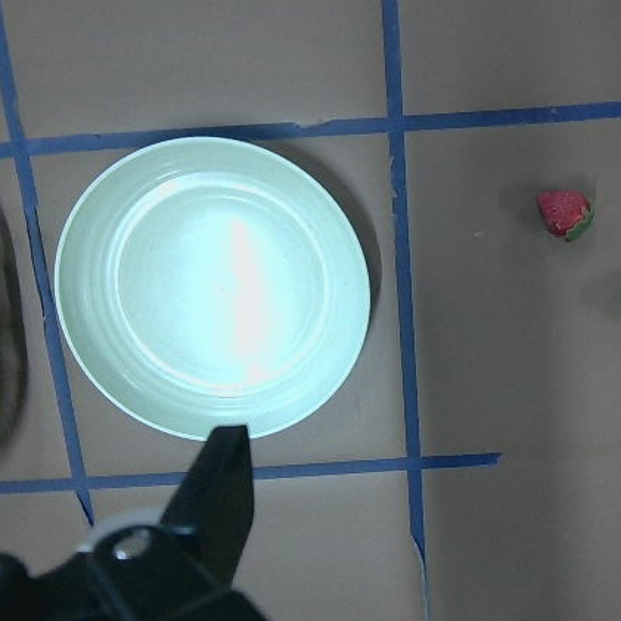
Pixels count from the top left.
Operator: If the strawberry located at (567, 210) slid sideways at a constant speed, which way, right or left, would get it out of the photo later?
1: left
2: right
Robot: 1
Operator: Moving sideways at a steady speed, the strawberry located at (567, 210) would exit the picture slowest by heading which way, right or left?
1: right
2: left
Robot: 2
